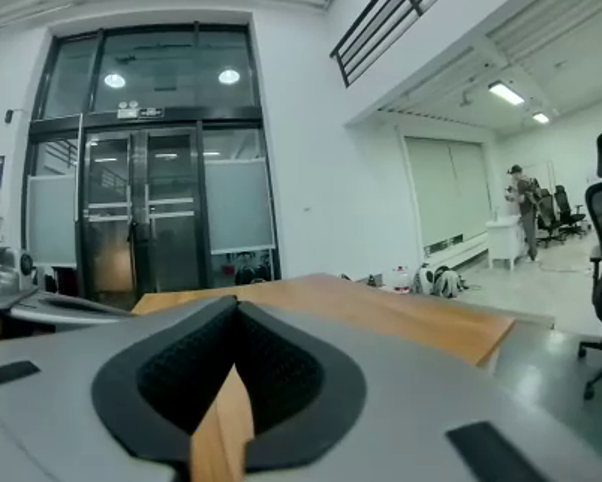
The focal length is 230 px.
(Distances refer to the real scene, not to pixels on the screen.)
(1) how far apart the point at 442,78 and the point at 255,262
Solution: approximately 336.8 centimetres
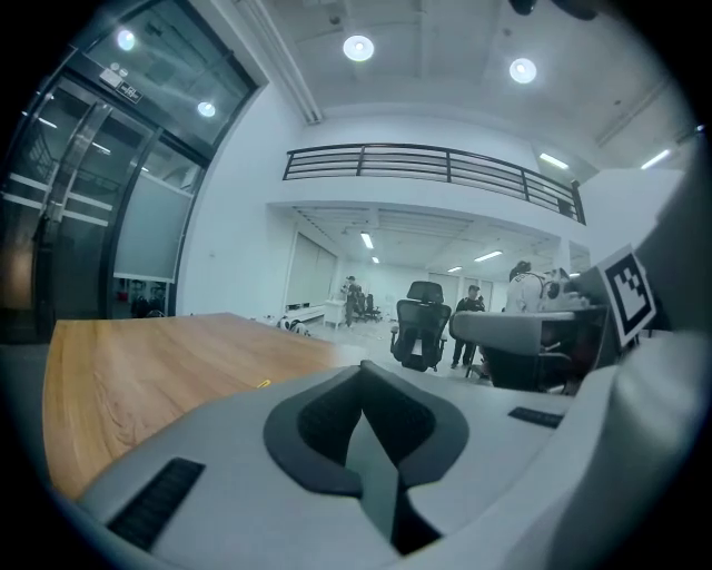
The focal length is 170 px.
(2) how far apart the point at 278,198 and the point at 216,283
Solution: approximately 172.9 centimetres
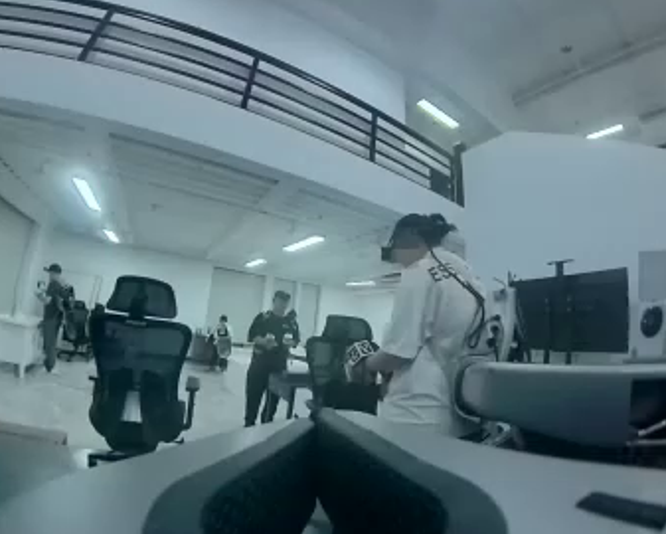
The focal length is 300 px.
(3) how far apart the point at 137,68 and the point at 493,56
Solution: approximately 423.2 centimetres
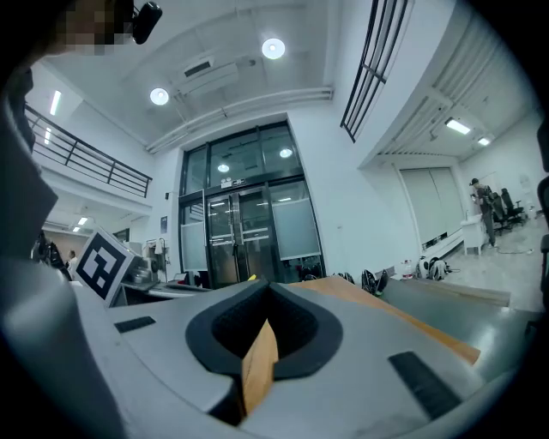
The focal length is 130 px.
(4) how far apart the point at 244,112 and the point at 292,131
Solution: approximately 141.3 centimetres
